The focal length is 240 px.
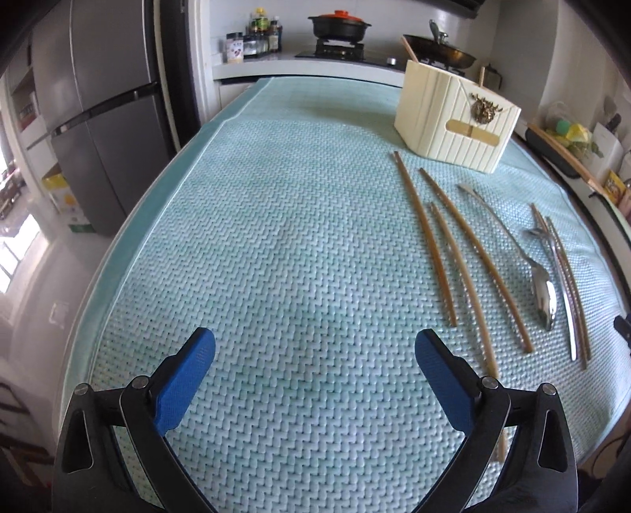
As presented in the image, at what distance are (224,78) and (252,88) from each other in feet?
0.685

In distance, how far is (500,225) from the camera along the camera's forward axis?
0.682 ft

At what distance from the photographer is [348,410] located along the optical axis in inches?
4.34

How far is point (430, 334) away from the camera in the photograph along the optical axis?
98 millimetres

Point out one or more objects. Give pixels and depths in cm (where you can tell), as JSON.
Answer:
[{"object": "pale blue woven mat", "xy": [275, 245], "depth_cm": 17.8}, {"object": "spoon", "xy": [546, 294]}]

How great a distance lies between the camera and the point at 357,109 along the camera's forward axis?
0.389 m

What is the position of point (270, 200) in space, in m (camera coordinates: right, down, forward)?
(-0.038, -0.054, 0.210)

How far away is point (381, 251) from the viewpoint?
0.180m

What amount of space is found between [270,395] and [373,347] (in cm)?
6.4

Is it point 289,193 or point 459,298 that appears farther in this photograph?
point 289,193

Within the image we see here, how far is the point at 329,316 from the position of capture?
145mm

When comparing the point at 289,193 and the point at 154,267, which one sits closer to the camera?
the point at 154,267

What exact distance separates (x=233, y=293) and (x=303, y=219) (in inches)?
3.25

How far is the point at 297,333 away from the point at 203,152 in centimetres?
25.4

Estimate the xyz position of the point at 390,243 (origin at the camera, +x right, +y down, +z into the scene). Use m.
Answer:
(0.060, -0.014, 0.185)

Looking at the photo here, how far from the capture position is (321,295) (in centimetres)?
15.4

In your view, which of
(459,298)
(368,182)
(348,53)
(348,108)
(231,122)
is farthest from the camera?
(348,53)

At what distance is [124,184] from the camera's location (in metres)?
0.801
